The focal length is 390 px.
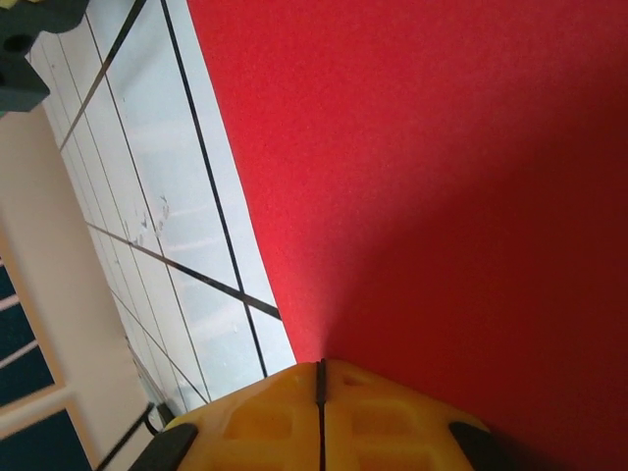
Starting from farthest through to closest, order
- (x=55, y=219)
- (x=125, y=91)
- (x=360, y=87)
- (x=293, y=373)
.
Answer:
1. (x=55, y=219)
2. (x=125, y=91)
3. (x=293, y=373)
4. (x=360, y=87)

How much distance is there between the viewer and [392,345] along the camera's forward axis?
0.248 feet

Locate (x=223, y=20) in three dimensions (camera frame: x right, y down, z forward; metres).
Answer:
(-0.020, -0.049, 0.086)

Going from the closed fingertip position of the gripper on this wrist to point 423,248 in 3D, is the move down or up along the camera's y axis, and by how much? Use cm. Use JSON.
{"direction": "up", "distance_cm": 3.3}

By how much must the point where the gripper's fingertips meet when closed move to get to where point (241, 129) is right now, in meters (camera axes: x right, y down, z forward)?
(-0.020, -0.062, 0.002)

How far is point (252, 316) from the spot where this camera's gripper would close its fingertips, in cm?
4.6

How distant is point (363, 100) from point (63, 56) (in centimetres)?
29.4

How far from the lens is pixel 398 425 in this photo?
0.229 ft

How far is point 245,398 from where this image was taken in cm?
7.2

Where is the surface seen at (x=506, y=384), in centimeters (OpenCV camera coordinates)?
(2.9, 2.2, 5.8)

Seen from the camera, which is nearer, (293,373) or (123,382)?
(293,373)

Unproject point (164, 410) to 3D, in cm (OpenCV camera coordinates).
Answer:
(-17.4, 19.9, 44.7)

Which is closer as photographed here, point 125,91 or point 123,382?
point 125,91

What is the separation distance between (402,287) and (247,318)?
81 mm

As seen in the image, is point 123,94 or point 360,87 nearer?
point 360,87

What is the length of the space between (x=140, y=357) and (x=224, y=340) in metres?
0.42

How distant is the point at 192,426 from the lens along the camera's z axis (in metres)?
0.06

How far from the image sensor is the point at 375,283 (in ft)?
0.24

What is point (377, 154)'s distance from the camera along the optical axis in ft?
0.21

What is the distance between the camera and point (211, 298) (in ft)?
0.55

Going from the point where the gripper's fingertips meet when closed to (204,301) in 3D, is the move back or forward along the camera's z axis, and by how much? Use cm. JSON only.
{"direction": "forward", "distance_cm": 8.3}

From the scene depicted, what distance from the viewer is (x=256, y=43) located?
79 millimetres

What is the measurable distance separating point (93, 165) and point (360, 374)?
311 millimetres

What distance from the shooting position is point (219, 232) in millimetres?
133

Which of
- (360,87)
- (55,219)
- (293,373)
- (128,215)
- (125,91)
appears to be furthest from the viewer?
(55,219)

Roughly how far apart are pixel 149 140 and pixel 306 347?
11.5 centimetres
